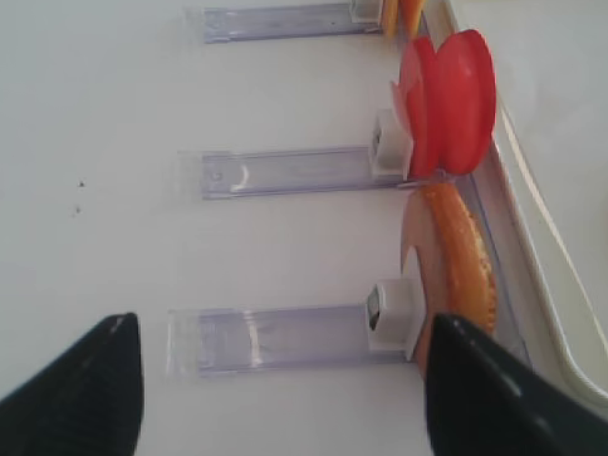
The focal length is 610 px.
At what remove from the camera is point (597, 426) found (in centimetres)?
8.3

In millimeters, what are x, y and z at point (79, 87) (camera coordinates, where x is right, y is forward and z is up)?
(-170, 456, 106)

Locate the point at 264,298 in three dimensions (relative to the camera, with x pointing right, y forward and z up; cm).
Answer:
(-2.3, 35.6, -4.0)

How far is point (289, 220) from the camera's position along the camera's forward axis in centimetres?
38.5

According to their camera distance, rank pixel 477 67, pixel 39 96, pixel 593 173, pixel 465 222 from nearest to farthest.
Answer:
pixel 465 222 → pixel 477 67 → pixel 593 173 → pixel 39 96

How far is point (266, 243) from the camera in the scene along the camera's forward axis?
1.239 ft

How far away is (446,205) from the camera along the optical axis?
0.27m

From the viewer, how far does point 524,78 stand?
1.430ft

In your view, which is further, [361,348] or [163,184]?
[163,184]

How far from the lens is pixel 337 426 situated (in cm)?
31.3

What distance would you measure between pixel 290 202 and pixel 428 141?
98 millimetres

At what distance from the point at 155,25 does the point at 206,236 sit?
212 mm

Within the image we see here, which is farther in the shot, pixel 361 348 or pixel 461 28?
pixel 461 28

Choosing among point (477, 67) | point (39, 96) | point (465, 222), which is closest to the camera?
point (465, 222)

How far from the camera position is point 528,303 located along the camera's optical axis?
340 millimetres

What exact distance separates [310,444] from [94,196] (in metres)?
0.21

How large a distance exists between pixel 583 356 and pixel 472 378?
0.26 m

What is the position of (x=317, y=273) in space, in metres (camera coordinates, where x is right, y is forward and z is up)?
(0.008, 0.363, -0.026)

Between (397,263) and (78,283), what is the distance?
19.1cm

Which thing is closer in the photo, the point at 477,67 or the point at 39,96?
the point at 477,67

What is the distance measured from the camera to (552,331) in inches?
12.86

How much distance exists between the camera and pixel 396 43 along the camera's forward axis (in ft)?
1.53

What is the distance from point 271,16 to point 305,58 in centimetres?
5.6
